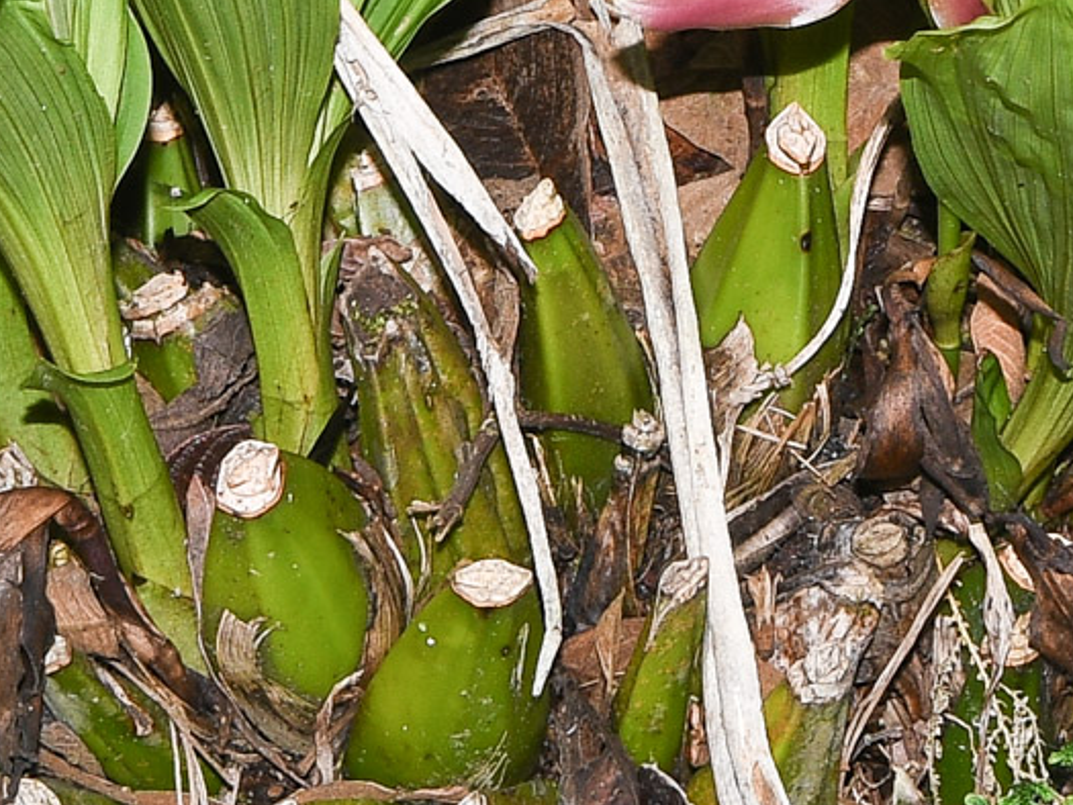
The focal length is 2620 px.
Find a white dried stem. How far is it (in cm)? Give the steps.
Position in the image: (458, 180)
Opposite edges: (348, 3), (544, 683)
Size in the image = √((544 − 348)² + (683 − 3)²) = 708 px
Actual size ≈ 16.3 cm
Depth = focal length × actual size / size in the image = 2620 × 16.3 / 708 = 60.3 cm
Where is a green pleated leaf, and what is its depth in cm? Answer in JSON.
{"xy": [231, 9], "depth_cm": 56.7}
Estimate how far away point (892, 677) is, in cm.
64.3
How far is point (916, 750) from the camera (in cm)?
64.8
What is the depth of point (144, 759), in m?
0.65
